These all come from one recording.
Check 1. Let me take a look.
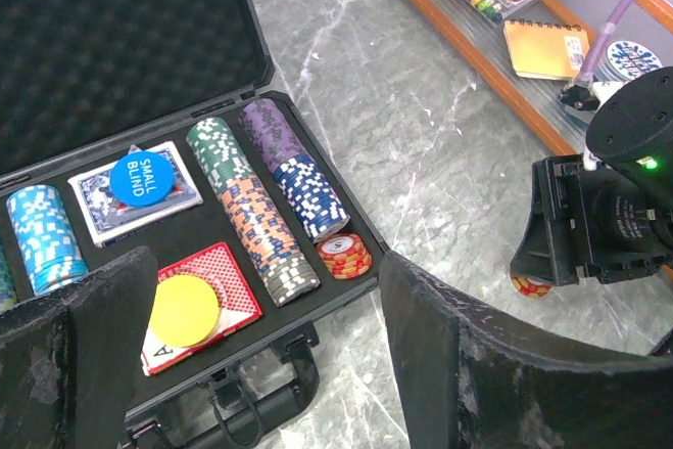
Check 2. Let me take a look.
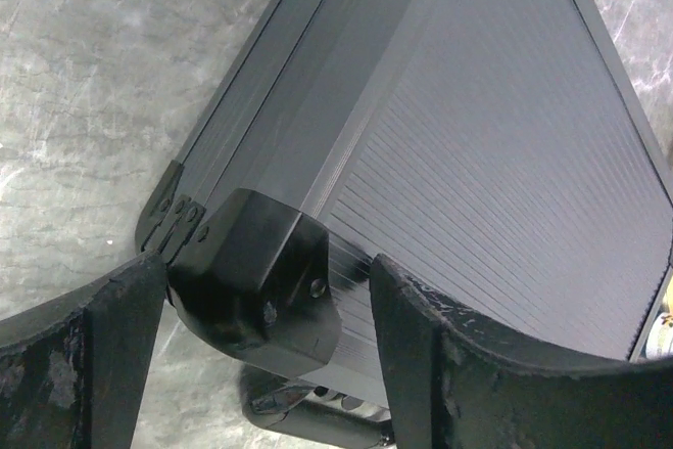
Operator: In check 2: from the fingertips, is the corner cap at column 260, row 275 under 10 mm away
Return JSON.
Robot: {"answer": false}
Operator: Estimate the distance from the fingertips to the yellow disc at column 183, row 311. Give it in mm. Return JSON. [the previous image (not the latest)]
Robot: {"answer_mm": 178}
